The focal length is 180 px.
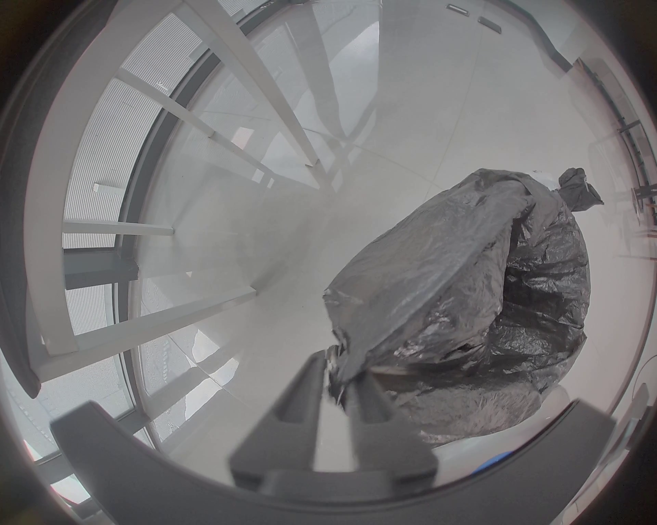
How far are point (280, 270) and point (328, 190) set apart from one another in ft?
0.662

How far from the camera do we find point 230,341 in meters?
0.429

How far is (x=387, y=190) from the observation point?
33.0 centimetres

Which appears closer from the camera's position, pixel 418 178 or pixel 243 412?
pixel 418 178

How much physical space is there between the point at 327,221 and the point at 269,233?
0.445 ft

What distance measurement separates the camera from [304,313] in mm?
379

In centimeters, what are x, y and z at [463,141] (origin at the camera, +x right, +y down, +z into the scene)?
(30.5, -27.2, 28.4)

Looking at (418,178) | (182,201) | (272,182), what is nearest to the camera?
(418,178)

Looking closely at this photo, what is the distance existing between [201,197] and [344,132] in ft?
1.361

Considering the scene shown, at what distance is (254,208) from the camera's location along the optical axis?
0.387 meters

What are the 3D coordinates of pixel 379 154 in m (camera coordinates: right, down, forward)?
(0.109, -0.227, 0.327)

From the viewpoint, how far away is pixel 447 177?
0.991ft

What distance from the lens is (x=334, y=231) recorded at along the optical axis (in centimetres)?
35.6

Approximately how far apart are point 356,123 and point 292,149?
0.514 ft

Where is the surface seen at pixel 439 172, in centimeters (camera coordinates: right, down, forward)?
(23.2, -18.7, 30.5)

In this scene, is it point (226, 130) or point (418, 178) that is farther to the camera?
point (226, 130)

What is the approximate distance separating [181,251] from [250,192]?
0.988 feet

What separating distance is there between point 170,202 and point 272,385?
0.652m

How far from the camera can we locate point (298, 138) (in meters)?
0.254

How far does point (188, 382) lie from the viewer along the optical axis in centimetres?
50.0

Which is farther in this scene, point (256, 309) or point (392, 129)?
point (256, 309)

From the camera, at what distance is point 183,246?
44.2cm

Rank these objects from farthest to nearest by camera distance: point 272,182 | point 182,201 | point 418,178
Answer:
point 182,201 → point 272,182 → point 418,178
